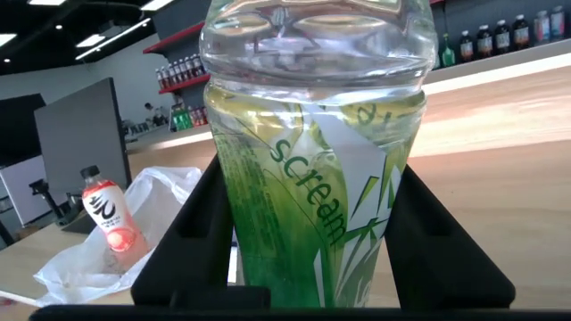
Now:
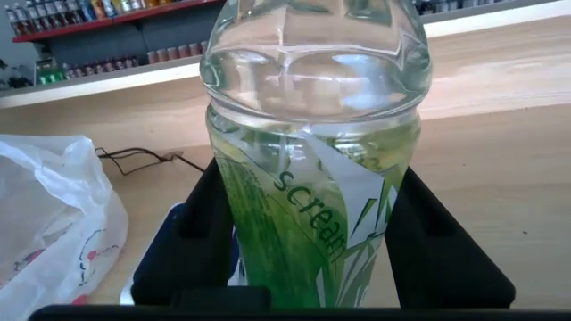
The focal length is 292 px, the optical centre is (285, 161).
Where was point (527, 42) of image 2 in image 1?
[528, 86]
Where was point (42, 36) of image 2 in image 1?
[176, 87]
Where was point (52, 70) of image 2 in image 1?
[181, 112]
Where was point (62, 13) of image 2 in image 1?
[190, 70]
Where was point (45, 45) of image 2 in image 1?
[178, 93]
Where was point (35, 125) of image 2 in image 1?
[170, 158]
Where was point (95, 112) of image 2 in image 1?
[204, 149]
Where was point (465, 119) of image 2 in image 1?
[478, 152]
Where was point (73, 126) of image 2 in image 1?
[191, 158]
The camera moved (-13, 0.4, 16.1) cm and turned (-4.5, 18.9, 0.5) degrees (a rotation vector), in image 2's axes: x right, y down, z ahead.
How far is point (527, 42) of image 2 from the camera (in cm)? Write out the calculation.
Same point in image 1: (528, 86)
Lens distortion: small
Without the rotation = (528, 86) rotated by (4.5, -18.9, -0.5) degrees = (399, 75)
Disparity in x = 399 - 527 = -128 px
Pixels from centre = 399 - 285 = 114 px
Depth = (focal length · move right - pixels from centre · move ahead) / disparity = (292 · (-13) - 114 · 16.1) / (-128) = (-3796 - 1835.4) / (-128) = -5631.4 / (-128) = 44.0 cm
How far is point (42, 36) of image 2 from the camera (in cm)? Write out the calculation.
Same point in image 1: (176, 87)
Lens distortion: small
Without the rotation = (176, 87) rotated by (4.5, -18.9, -0.5) degrees = (39, 44)
Disparity in y = 44 - 36 = 8 px, too small to triangulate
Depth ≈ 194.1 cm
